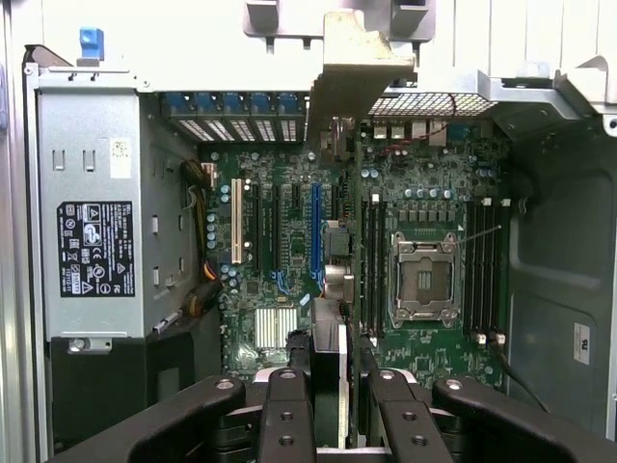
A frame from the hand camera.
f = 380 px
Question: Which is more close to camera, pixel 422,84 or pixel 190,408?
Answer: Pixel 190,408

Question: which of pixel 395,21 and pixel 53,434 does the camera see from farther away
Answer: Pixel 395,21

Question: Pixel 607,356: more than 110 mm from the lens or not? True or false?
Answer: True

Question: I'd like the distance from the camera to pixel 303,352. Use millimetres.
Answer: About 129 mm

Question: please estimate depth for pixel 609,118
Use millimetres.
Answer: About 254 mm

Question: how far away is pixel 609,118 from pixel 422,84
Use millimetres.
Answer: About 130 mm

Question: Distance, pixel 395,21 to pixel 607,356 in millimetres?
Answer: About 354 mm

